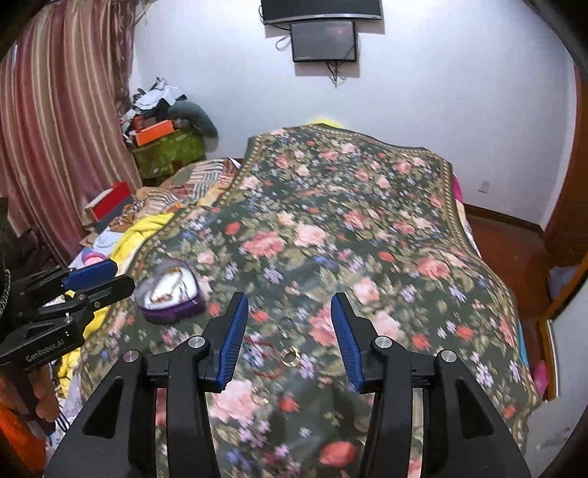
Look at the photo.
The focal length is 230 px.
**Question:** what's the real distance the spot at pixel x=344, y=412 to the spot at pixel x=417, y=289
**Answer:** 17.0 cm

**Question:** Check which of the spot at pixel x=344, y=412 and the spot at pixel x=225, y=196 is farther from the camera.
**Answer:** the spot at pixel x=225, y=196

**Question:** Check if the spot at pixel x=344, y=199 is closer to camera than the spot at pixel x=417, y=289. Yes or no?
**Answer:** no

**Question:** How far off is the spot at pixel x=260, y=359 from whoever took this picture?
**Answer:** 23.5 cm

**Question:** Could you check which is nearer to the camera, the spot at pixel x=260, y=195 or the spot at pixel x=206, y=286?
**Answer:** the spot at pixel x=206, y=286

